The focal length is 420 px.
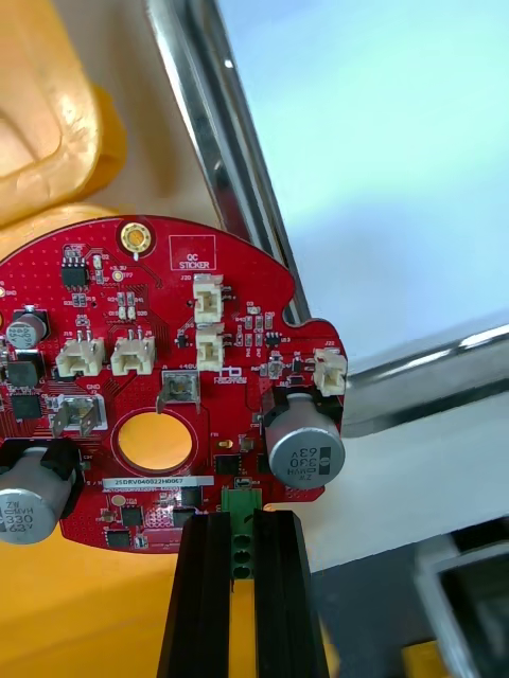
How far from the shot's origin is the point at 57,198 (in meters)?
0.151

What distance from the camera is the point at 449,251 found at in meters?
0.227

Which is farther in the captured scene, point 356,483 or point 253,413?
point 356,483

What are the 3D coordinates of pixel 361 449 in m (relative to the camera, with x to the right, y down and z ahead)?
(0.076, 0.079, 0.272)

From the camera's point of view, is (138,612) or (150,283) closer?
(150,283)

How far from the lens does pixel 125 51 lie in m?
0.192

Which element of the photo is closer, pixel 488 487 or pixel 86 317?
pixel 86 317

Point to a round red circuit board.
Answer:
(159, 393)

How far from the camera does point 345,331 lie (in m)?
0.241

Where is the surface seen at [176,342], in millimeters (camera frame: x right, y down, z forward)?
(-17, 4, 106)

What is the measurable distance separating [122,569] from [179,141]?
0.287m

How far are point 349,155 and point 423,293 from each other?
0.088m

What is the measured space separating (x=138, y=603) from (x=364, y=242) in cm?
30.3

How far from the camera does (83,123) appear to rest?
142 millimetres

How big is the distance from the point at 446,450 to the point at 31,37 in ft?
0.999

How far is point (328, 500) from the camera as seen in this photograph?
28.5cm

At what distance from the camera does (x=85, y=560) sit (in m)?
0.293

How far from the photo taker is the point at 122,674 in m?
0.289
